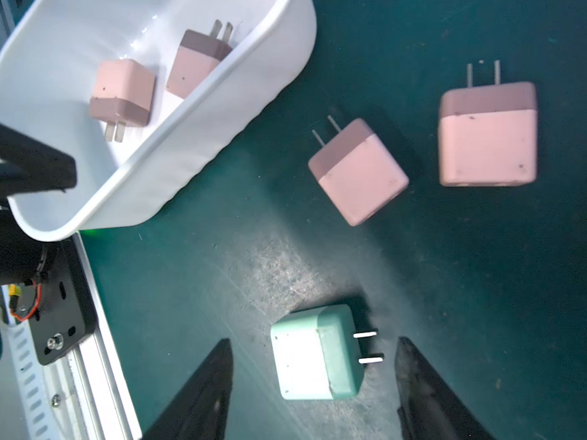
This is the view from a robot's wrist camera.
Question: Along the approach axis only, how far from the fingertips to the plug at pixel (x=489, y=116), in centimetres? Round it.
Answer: 8

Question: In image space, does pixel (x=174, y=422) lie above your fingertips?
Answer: no

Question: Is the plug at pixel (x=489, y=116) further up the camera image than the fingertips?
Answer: yes

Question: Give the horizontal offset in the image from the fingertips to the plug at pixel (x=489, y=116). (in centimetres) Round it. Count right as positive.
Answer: 8

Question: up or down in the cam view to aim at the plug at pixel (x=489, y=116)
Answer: up

